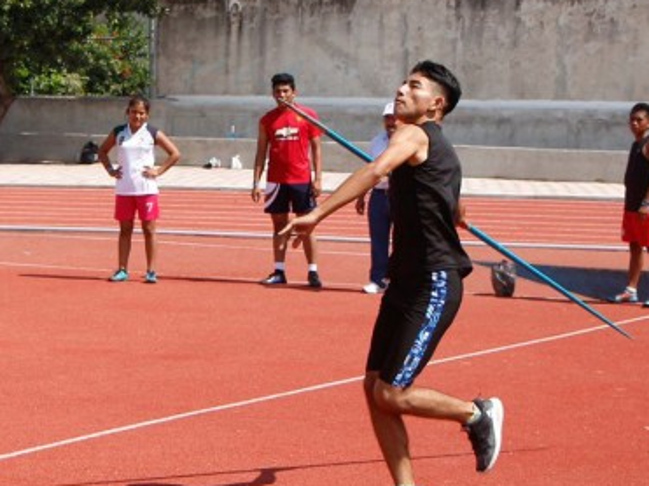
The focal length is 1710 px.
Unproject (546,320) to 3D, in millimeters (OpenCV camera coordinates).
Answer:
(1744, 615, 13571)

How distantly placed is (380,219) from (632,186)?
7.16 feet

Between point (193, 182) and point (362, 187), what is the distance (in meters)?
26.0

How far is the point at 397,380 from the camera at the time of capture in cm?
687

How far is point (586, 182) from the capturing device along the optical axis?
33.7 m

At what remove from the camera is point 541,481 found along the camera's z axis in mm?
7869

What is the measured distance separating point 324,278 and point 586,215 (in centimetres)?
1042

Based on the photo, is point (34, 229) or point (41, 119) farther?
point (41, 119)

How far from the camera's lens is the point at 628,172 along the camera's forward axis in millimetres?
15095

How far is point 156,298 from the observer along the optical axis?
14.6 metres

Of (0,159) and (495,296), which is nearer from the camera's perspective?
(495,296)

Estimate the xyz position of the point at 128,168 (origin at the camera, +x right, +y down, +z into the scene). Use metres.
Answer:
(-1.81, -0.69, 15.78)

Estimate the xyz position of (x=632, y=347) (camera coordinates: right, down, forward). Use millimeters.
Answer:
(2175, 739, 12238)

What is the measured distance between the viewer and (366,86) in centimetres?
3821

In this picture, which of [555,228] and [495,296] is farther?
[555,228]

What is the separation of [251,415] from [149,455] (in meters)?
1.23

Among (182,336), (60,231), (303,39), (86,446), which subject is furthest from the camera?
(303,39)

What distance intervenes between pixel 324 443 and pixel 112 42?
37.7m

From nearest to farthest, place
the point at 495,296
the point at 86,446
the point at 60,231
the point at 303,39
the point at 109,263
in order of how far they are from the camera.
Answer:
the point at 86,446, the point at 495,296, the point at 109,263, the point at 60,231, the point at 303,39

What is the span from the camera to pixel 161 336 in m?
12.2

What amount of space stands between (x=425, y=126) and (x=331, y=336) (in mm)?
5694

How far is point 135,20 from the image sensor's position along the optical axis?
43331 mm

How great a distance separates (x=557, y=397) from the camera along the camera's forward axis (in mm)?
10083
